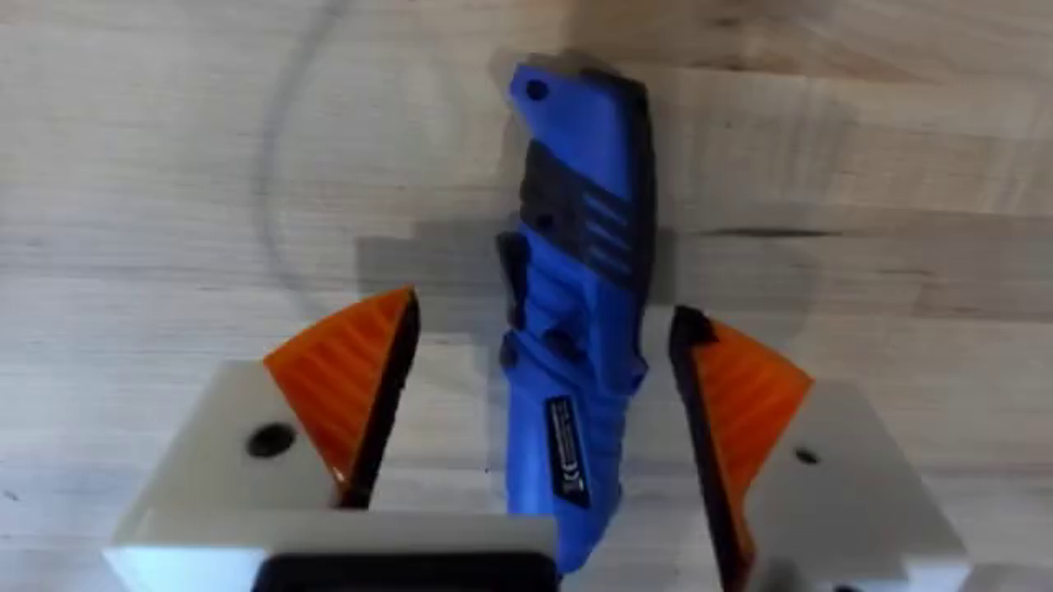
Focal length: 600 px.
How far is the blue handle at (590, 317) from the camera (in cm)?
21.2
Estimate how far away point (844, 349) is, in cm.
25.8
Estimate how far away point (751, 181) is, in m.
0.227
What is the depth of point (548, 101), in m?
0.183
